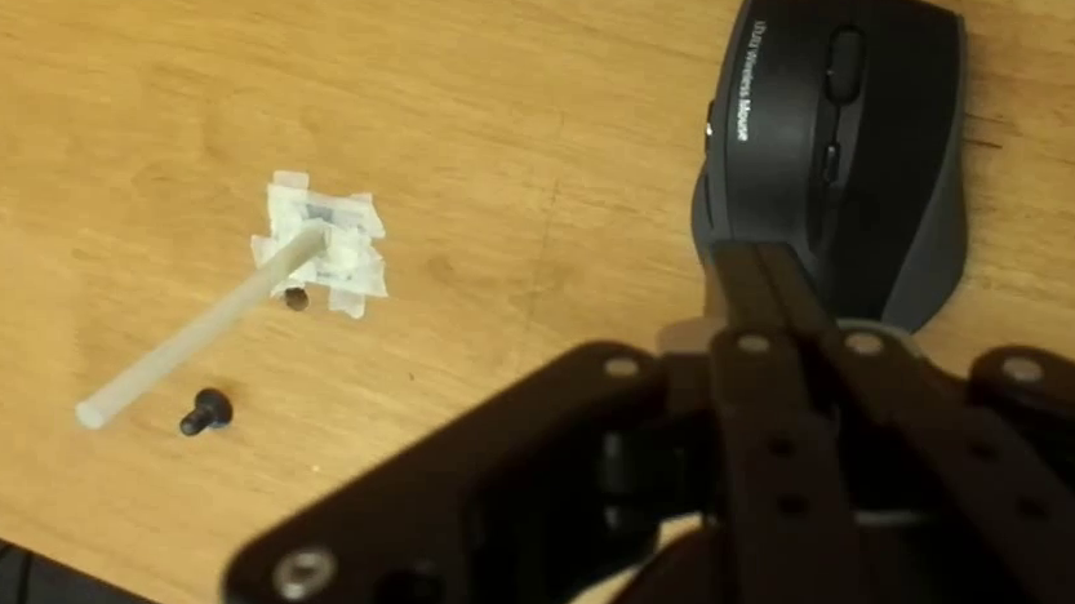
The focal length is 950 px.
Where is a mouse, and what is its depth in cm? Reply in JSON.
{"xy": [842, 141], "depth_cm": 22.8}
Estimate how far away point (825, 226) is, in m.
0.234
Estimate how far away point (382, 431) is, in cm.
33.1
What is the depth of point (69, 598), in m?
1.614
